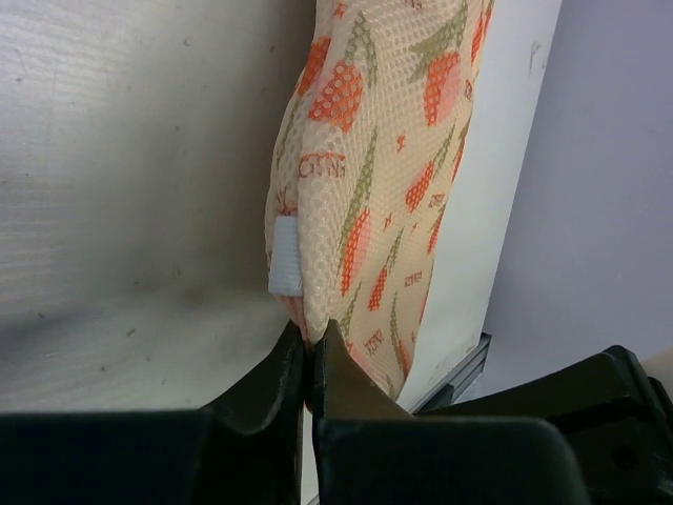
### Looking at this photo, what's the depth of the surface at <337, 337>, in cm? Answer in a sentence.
Its depth is about 12.3 cm.

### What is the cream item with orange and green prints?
It looks like a piece of patterned mesh fabric, possibly a cloth or bag.

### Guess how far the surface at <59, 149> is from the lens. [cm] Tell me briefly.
Somewhere near 12.0 cm.

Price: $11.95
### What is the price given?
The price given is $11.95.

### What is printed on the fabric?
Orange carrot-like shapes with green leaves

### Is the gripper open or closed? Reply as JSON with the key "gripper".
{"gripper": "closed"}

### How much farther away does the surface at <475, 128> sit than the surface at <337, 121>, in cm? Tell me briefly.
By about 27.3 cm.

